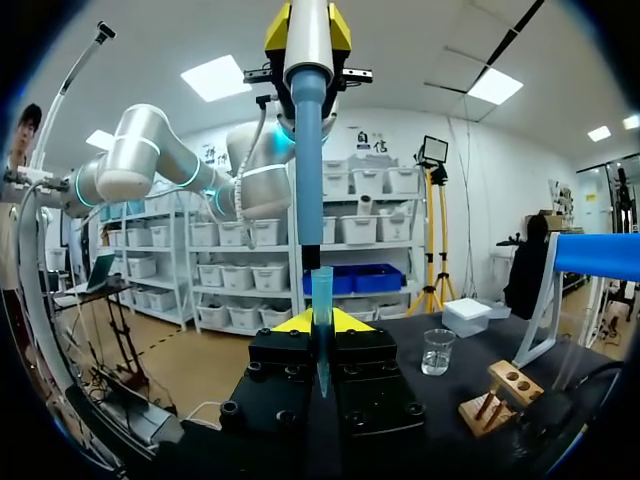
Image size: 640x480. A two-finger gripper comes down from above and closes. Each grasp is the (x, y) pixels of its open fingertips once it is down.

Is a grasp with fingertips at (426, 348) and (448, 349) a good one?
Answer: No

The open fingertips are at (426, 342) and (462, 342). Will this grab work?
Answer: No

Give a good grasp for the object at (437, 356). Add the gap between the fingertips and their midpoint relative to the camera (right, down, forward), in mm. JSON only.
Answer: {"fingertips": [[417, 347], [457, 349]], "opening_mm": 86, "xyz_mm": [224, 227, 327]}

